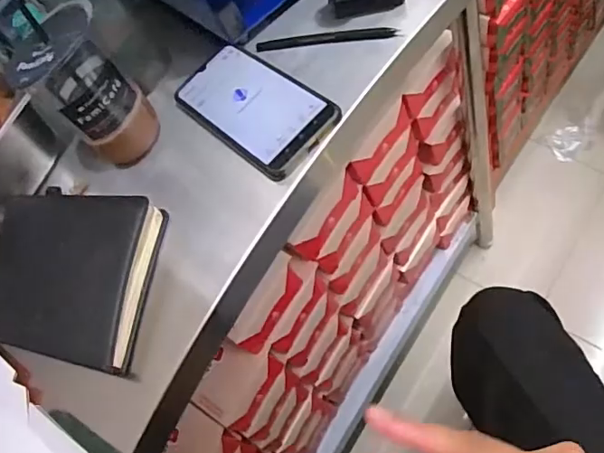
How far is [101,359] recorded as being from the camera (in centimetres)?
41.5

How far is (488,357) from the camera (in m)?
0.564

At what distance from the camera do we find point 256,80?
0.484 meters

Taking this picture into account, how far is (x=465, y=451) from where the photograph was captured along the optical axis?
0.668 feet

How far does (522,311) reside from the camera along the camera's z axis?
22.64 inches

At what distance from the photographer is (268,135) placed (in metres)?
0.450

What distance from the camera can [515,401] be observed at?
0.509m
